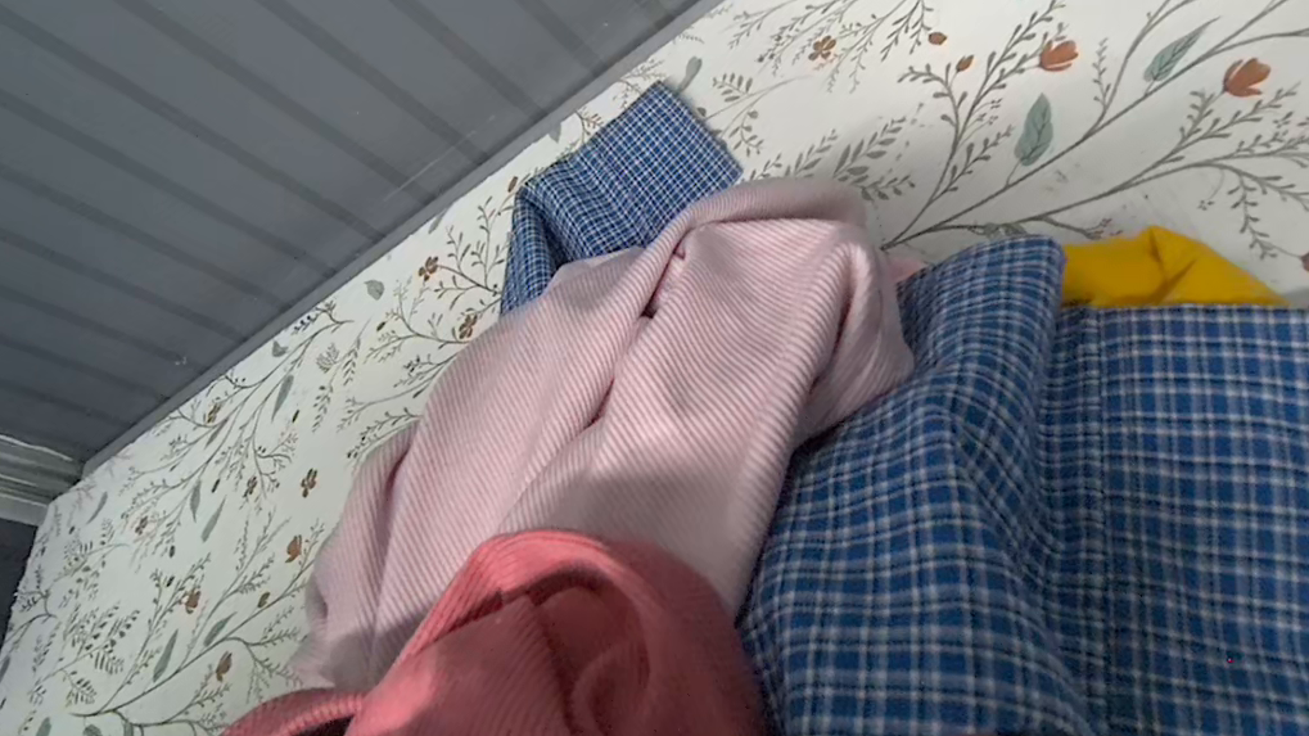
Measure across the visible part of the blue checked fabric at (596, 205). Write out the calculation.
Physical size ≈ 12.9 cm
Endpoints: (504, 275), (703, 127)
Size in pixels = √((703 - 504)² + (275 - 127)²) = 248 px
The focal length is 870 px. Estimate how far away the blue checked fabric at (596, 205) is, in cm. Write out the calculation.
Depth = focal length × physical size / size in pixels = 870 × 12.9 / 248 = 45.3 cm
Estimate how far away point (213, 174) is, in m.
0.597
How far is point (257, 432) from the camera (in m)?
0.610
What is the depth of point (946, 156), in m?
0.374
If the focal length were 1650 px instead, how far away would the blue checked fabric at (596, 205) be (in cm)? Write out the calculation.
Depth = focal length × physical size / size in pixels = 1650 × 12.9 / 248 = 85.8 cm
